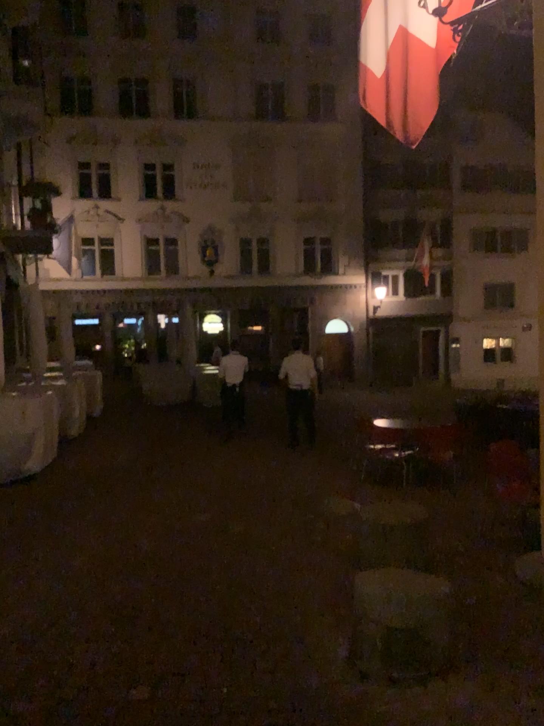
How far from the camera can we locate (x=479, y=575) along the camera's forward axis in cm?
405

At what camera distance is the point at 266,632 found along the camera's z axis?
3.37 meters

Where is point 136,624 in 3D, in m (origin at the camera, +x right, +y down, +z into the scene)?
(-0.76, 1.52, 3.43)

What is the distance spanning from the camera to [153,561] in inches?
169

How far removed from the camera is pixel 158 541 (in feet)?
15.2

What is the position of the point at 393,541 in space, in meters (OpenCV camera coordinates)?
(0.85, 1.29, 4.20)

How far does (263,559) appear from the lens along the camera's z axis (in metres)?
4.40

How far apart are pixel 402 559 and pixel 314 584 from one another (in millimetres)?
612

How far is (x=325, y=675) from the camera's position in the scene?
2.94 metres

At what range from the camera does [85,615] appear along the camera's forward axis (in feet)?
11.5

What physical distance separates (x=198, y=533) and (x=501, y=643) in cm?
245

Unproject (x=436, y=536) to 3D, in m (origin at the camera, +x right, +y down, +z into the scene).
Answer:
(1.24, 1.36, 4.54)

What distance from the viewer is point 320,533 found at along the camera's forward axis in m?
4.84

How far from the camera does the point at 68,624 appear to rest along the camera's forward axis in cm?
340
